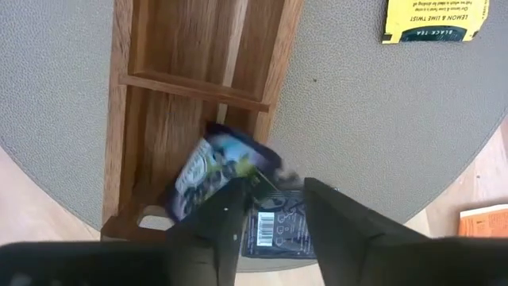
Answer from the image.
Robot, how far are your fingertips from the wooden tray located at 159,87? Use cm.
6.9cm.

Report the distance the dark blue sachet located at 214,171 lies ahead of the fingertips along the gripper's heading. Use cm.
1.3cm.

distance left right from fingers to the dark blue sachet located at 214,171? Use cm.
2.8cm to the left.

